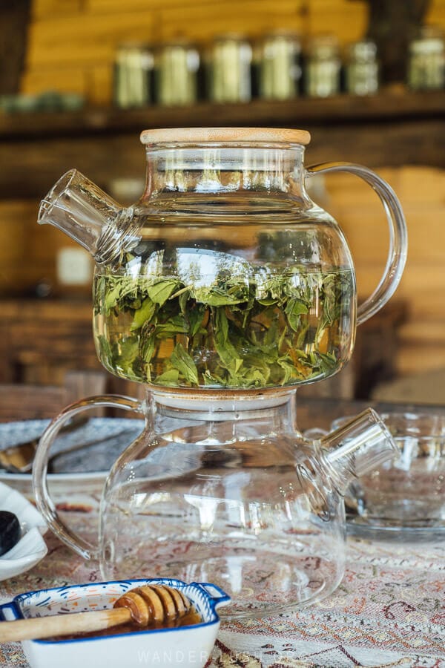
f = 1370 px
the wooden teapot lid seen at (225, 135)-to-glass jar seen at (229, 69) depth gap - 177 cm.
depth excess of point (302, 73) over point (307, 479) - 175 cm.
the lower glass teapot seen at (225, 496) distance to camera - 78 cm.
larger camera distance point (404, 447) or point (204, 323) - Point (404, 447).
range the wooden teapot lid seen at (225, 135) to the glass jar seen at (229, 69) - 181 cm.
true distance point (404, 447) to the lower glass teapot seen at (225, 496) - 19 cm.
